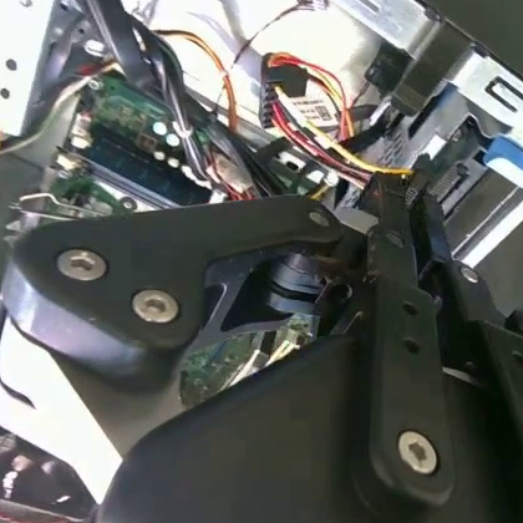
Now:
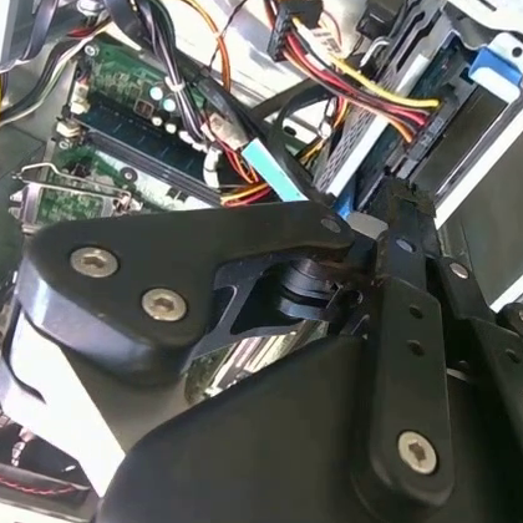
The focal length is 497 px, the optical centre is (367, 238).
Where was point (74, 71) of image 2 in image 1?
[76, 104]
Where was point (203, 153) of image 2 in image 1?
[206, 190]
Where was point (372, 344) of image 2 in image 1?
on the gripper
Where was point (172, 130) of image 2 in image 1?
[175, 164]
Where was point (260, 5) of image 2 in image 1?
[267, 45]
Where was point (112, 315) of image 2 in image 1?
on the gripper
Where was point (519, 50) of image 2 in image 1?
out of view
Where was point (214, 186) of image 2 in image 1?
hidden
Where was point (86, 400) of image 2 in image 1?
on the gripper
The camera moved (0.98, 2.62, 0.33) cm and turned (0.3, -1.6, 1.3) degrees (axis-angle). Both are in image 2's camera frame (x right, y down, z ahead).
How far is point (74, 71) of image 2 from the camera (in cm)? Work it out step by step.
In image 1: (76, 104)
Lens distortion: small
Without the rotation = (76, 104) rotated by (-0.3, 1.6, -1.3) degrees = (92, 115)
Shift in y = 115 - 71 = 44 px
Pixels from centre = 115 - 238 = -123 px
Depth = (focal length * move down - pixels from centre * move ahead) / shift = (497 * 2.62 - (-123) * 0.33) / 44 = (1302.14 - (-40.59)) / 44 = 1342.73 / 44 = 30.5 cm
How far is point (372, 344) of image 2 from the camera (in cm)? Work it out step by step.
In image 1: it moves with the camera, so can't triangulate
Estimated depth ~ 8.1 cm
